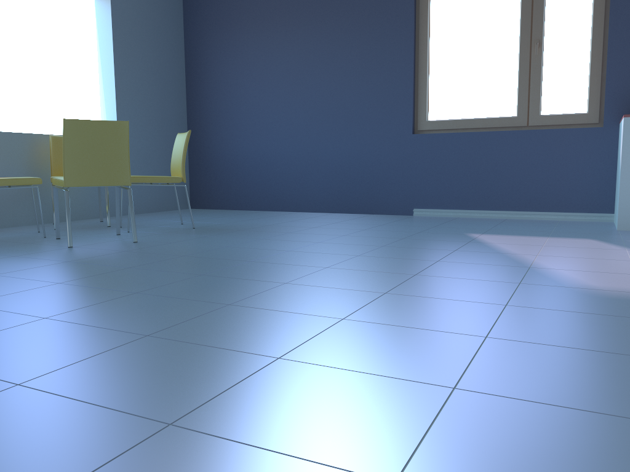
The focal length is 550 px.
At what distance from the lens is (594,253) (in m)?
2.64

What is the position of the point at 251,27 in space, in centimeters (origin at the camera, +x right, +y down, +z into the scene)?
(-62, -204, 535)

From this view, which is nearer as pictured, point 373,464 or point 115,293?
point 373,464

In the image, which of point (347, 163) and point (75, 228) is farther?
point (347, 163)

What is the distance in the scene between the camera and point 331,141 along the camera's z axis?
16.7 feet

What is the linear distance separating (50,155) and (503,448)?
4.25m

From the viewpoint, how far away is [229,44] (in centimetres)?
549

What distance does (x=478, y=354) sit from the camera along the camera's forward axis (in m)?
1.23

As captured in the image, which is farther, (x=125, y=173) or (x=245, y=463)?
(x=125, y=173)

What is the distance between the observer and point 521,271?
7.24 ft

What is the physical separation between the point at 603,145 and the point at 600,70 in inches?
22.0

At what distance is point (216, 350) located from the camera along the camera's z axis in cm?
127

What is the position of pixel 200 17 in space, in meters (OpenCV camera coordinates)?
(-1.17, -2.25, 5.61)

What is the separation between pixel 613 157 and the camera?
408 centimetres

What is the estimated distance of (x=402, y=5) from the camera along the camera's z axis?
466cm

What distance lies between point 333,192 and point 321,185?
0.14 meters

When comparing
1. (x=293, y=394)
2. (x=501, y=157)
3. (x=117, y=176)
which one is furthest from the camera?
(x=501, y=157)

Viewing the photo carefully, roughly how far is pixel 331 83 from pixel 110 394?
4392 mm

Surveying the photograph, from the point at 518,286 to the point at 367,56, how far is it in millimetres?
3429

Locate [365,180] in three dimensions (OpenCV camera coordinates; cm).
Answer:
(46, -50, 500)

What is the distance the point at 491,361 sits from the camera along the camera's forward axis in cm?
119

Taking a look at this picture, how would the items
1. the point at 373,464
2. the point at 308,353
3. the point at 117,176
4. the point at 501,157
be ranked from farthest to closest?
the point at 501,157 > the point at 117,176 > the point at 308,353 > the point at 373,464

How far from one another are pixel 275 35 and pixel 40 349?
178 inches
